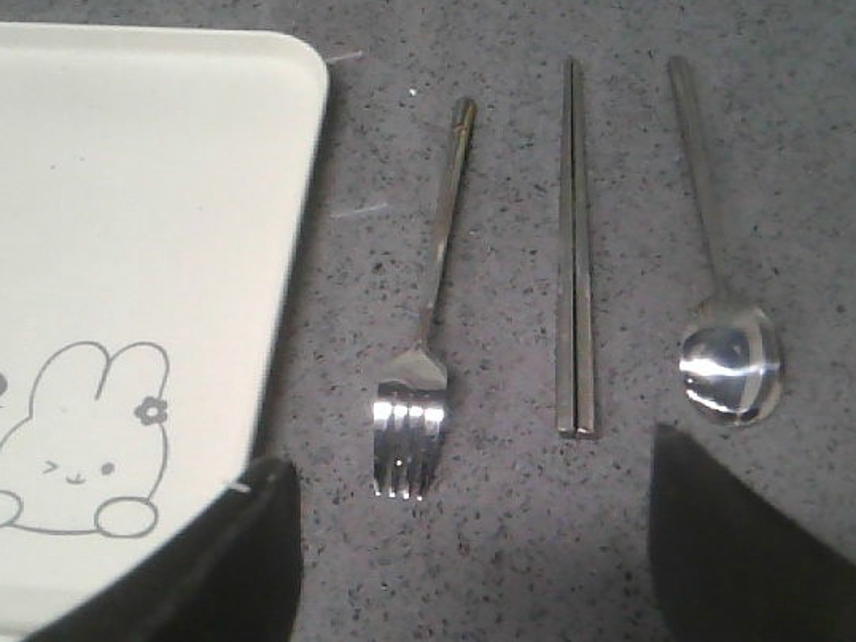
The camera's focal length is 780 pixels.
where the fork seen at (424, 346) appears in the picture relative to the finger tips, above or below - above
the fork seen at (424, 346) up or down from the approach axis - down
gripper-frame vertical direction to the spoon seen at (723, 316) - down
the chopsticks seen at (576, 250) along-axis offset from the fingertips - 8.0 in
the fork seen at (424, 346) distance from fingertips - 6.9 in
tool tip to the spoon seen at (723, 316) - 8.1 in
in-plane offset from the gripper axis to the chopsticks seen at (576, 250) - right: 1.6 in, down: 0.9 in
